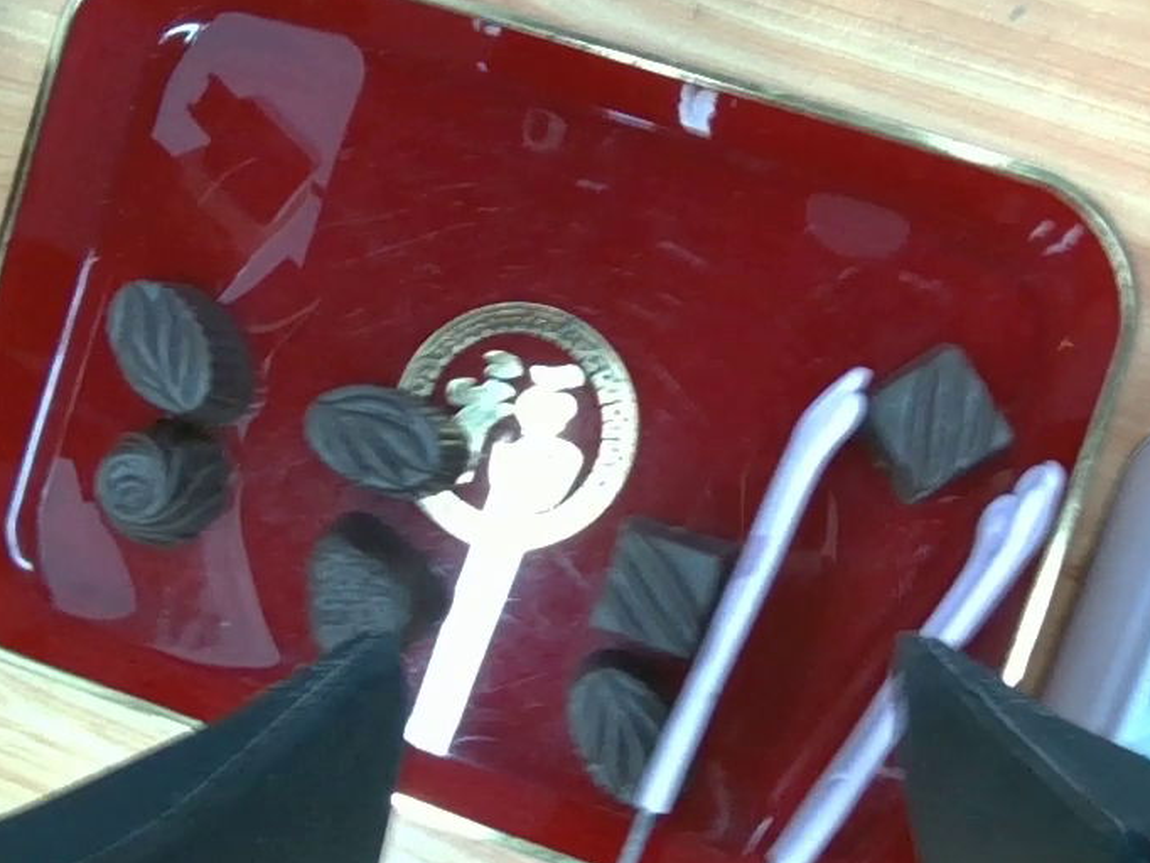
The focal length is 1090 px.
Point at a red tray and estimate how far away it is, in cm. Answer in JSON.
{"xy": [336, 150], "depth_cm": 25.0}
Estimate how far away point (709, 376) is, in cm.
24.3
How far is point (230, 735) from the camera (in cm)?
10.6
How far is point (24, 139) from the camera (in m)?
0.240
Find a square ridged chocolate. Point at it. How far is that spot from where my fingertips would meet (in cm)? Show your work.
Where the fingertips would meet: pixel (651, 666), depth ≈ 14.9 cm
Square ridged chocolate: pixel (665, 580), depth ≈ 23.0 cm
Forward = object depth - fingertip depth = 23.0 - 14.9 = 8.1 cm
Right of the fingertips ≈ 0.3 cm
Down from the fingertips ≈ -0.9 cm
Straight-line distance = √(forward² + right² + down²) = √(8.1² + 0.3² + (-0.9)²) = 8.2 cm
